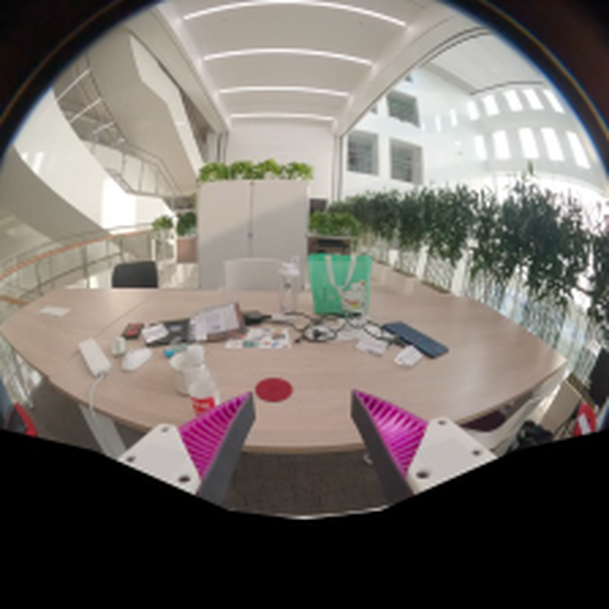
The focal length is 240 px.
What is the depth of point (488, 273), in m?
1.900
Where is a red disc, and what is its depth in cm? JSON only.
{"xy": [270, 390], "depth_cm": 52.4}
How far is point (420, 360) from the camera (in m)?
0.662
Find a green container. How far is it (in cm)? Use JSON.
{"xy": [338, 284], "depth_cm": 95.4}
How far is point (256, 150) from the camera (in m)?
5.401
